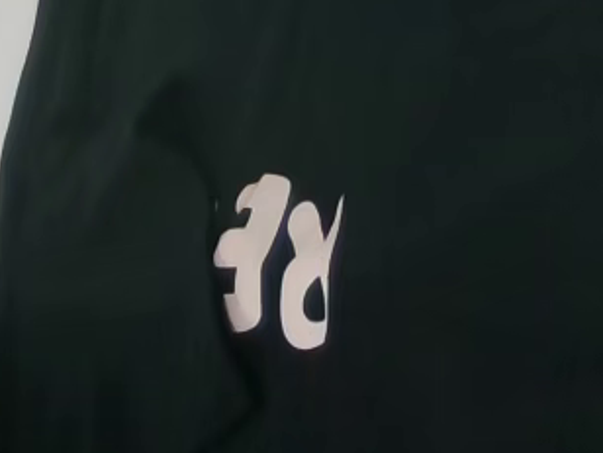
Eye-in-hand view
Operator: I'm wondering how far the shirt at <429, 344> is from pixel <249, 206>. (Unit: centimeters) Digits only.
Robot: 10.9
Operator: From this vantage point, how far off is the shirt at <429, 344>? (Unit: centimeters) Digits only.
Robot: 30.8
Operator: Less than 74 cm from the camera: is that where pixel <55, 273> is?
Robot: Yes
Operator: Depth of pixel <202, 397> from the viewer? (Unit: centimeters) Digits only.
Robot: 38.0
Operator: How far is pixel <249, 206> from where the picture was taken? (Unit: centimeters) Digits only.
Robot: 39.7
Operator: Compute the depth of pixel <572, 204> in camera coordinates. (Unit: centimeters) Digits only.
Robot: 28.6
